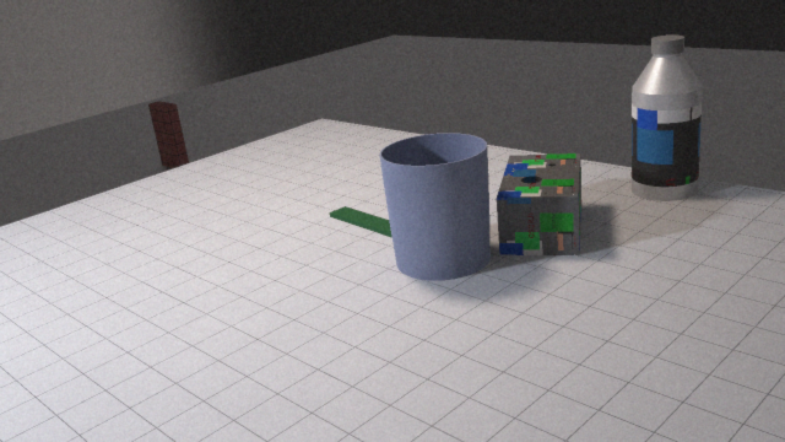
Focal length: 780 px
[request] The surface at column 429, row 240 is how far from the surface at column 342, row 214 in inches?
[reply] 7.6 inches
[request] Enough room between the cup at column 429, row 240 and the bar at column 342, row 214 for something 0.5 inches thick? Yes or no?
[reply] yes
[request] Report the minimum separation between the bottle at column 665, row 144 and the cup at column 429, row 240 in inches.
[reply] 7.2 inches
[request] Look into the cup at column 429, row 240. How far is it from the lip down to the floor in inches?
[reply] 4.0 inches
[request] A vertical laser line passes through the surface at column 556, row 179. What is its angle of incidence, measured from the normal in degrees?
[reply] 0 deg
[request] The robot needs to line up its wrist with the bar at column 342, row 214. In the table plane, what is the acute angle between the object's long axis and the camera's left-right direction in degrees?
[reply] 48 deg
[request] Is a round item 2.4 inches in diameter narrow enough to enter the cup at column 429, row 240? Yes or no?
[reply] yes
